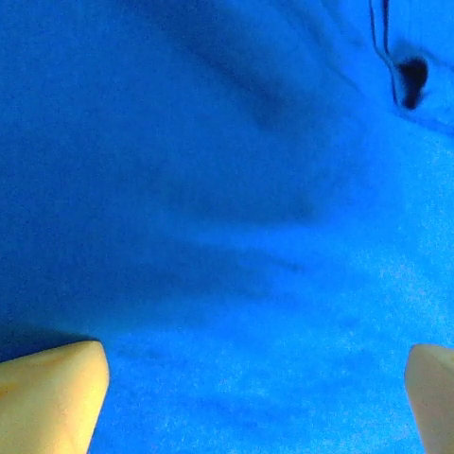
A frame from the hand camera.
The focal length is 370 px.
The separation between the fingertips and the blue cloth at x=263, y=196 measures 2.0 inches.
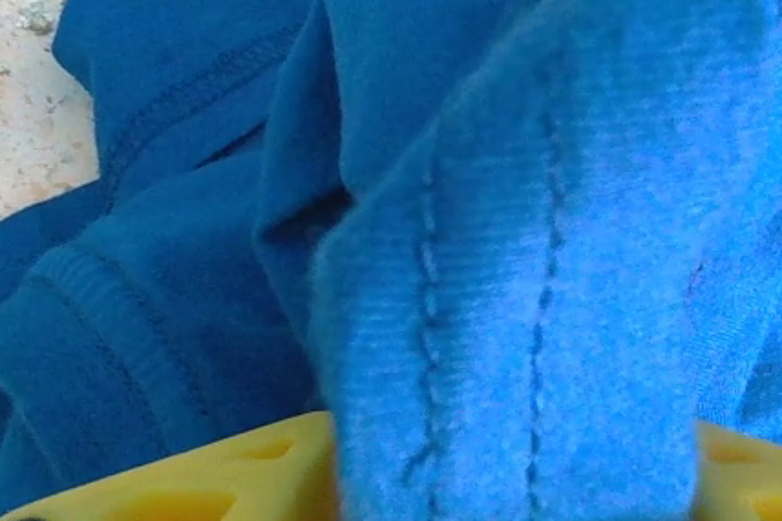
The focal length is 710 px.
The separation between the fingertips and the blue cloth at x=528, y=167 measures 2.2 inches.
